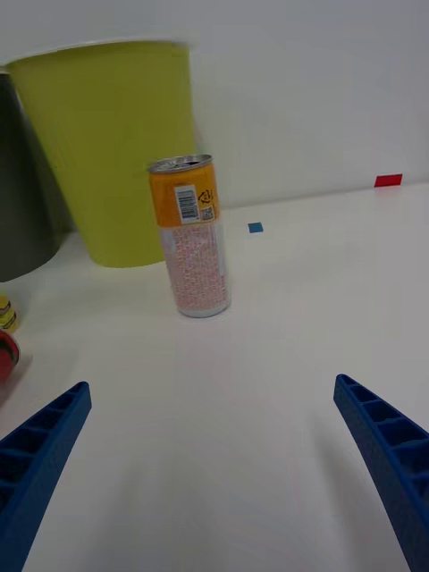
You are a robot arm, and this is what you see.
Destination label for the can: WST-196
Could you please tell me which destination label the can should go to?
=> The can should go to WST-196.
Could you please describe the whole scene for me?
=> A slim orange and pale pink can stands upright on a white surface, in front of a yellow-green container and beside a dark one that is partly out of view. Parts of a red object and a yellow object show at the left edge, and small blue and red marks can be seen towards the back. Two blue gripper fingers reach in from the lower corners.
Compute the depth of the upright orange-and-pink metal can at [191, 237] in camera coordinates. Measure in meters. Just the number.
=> 0.280
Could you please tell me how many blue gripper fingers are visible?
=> There are two blue gripper fingers visible.
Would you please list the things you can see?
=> A slim can, a yellow-green container, a dark container, a red object, a yellow object, small blue and red marks, and blue gripper fingers.
